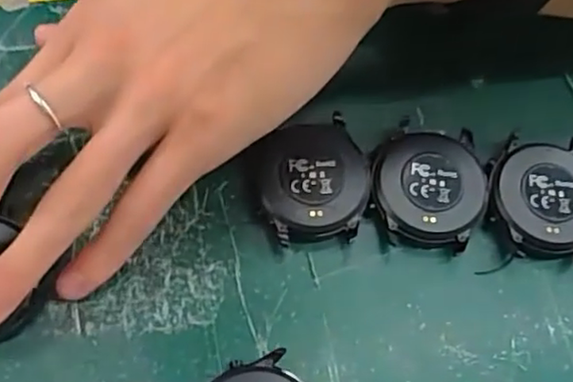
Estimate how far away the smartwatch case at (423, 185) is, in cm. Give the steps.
Edges: (407, 120), (407, 243)
Actual span: about 4.9 cm
Apparent span = 243 - 120 = 123 px
Focal length: about 630 px
Depth = focal length * actual span / apparent span = 630 * 4.9 / 123 = 25.1 cm
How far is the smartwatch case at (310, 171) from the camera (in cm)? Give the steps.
Edges: (310, 123), (310, 242)
Actual span: about 4.6 cm
Apparent span = 242 - 123 = 119 px
Depth = focal length * actual span / apparent span = 630 * 4.6 / 119 = 24.4 cm
